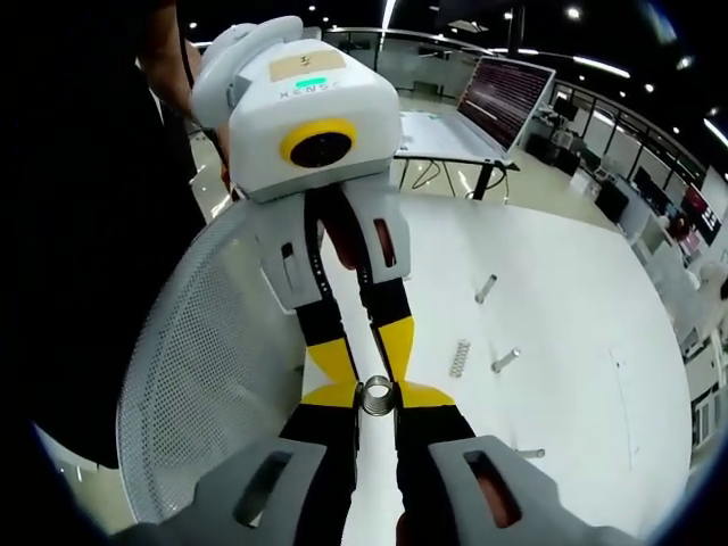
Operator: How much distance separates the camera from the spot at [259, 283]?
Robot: Around 27 cm.
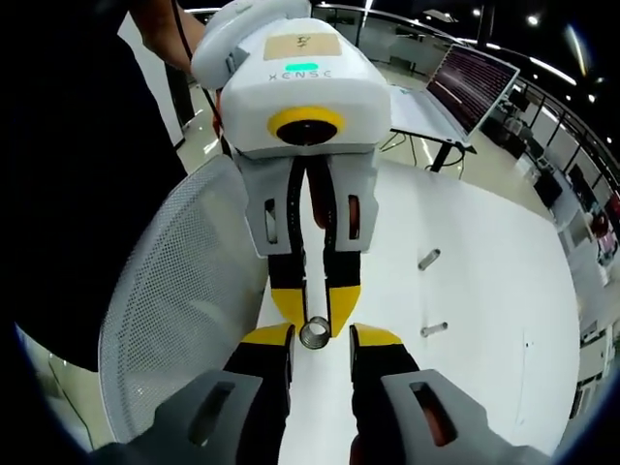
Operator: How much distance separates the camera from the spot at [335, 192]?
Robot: Around 12 cm.
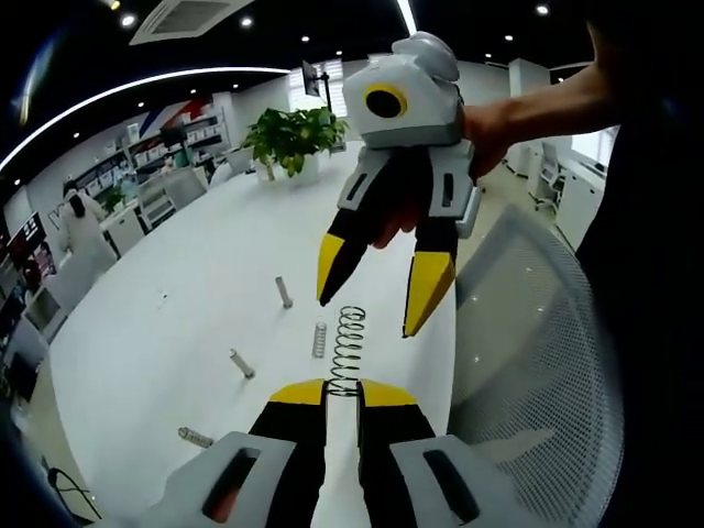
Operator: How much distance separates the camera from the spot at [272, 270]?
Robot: Around 45 cm.
